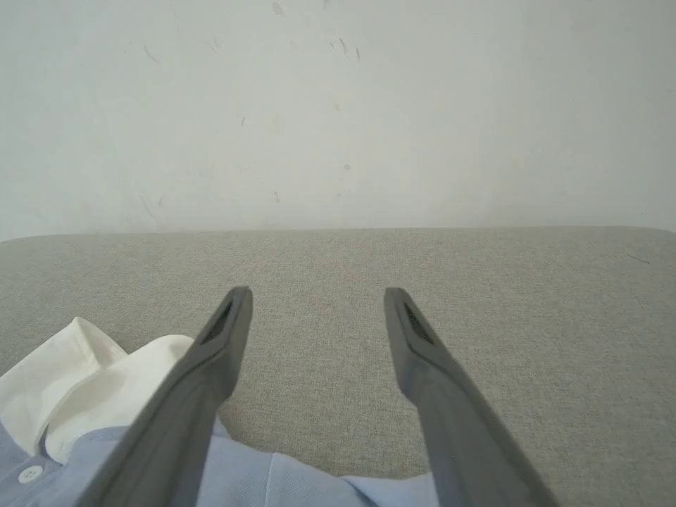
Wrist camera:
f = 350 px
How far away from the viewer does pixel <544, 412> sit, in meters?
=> Maybe 0.225 m.
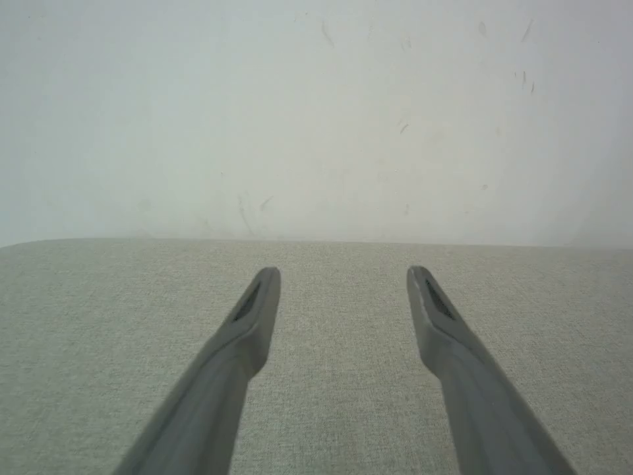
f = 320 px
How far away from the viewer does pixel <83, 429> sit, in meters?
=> Maybe 0.194 m.
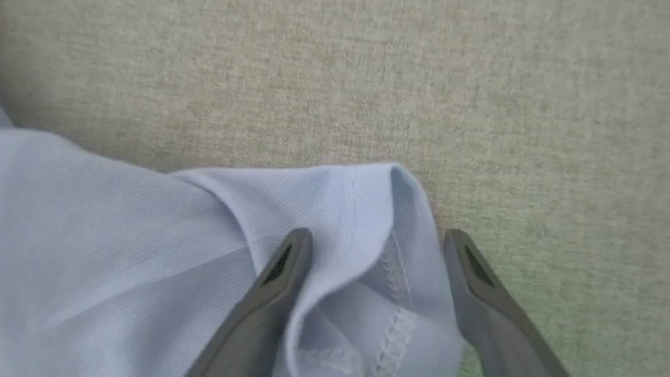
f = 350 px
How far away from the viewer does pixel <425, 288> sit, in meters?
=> Maybe 0.095 m.
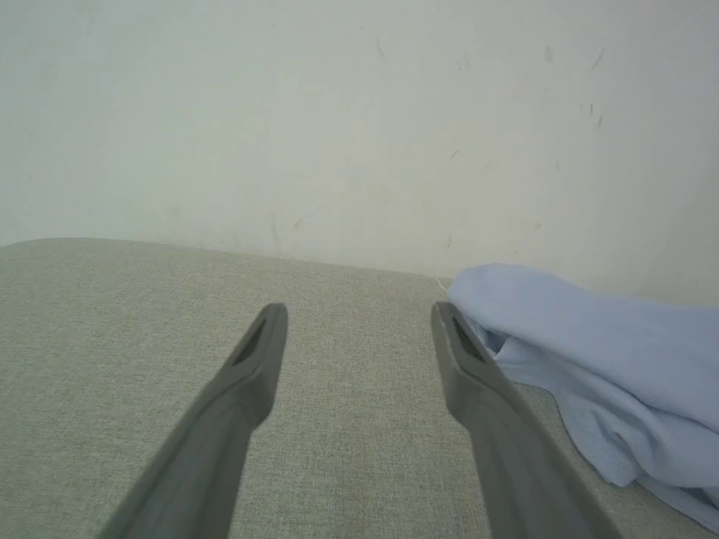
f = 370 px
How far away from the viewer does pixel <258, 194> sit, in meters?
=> Maybe 0.536 m.
